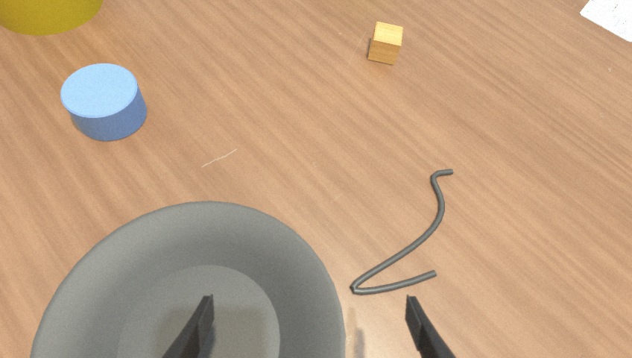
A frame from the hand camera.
I'm trying to figure out if pixel 150,183 or the block located at 385,42 is closer to the camera. Which?
a) the block located at 385,42
b) pixel 150,183
Answer: b
How far back from the lens is the plate located at 186,265?
a) 6.6 centimeters
b) 22.1 centimeters
c) 3.6 centimeters
d) 12.1 centimeters
Answer: b
Pixel 436,33 from the plate located at 186,265, distance?
a) 41.3 centimeters
b) 19.4 centimeters
c) 28.3 centimeters
d) 60.3 centimeters
Answer: c
Give me the range from the camera to the cylinder located at 104,101.
a) 6.6 centimeters
b) 3.4 centimeters
c) 12.7 centimeters
d) 24.3 centimeters
Answer: d
Give me the range from the camera to pixel 539,130.
a) 67.2 centimeters
b) 6.5 centimeters
c) 14.1 centimeters
d) 30.8 centimeters
Answer: d
